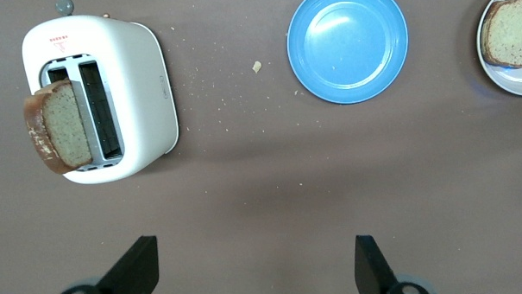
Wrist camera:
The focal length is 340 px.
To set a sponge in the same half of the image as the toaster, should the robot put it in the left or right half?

Left.

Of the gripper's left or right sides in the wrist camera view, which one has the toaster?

Left.

